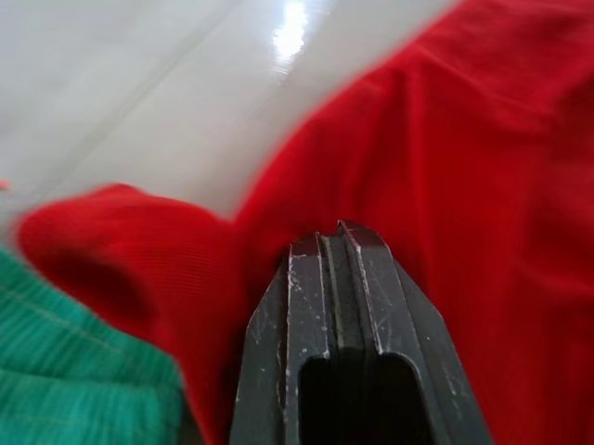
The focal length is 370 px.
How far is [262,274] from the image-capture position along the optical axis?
3.10 inches

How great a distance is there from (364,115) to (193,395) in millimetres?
91

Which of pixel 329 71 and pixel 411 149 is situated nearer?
pixel 411 149

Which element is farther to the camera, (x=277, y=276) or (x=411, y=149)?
(x=411, y=149)

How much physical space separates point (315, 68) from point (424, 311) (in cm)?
11.7

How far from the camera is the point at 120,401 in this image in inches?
2.81

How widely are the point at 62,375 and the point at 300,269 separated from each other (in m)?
0.056

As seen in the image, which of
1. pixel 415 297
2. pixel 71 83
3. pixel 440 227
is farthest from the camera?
pixel 71 83

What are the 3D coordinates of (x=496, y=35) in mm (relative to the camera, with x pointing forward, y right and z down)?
(144, 79, -74)

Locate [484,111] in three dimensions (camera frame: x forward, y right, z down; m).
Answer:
(0.119, 0.062, -0.036)

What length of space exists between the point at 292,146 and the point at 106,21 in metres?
0.106

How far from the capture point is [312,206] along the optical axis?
96 mm

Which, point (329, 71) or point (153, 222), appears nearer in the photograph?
point (153, 222)

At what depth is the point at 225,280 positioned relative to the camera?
0.226 ft

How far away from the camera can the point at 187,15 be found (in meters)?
0.156

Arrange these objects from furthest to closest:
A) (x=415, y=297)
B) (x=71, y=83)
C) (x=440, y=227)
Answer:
(x=71, y=83) → (x=440, y=227) → (x=415, y=297)

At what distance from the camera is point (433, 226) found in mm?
95

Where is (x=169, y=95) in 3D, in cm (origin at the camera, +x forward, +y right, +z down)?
(13.4, -4.7, -4.6)

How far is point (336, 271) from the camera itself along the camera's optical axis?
6.9cm

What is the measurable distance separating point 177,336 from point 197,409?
13mm

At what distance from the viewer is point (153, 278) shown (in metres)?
0.061

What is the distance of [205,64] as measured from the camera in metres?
0.144

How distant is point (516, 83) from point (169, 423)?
15.0cm
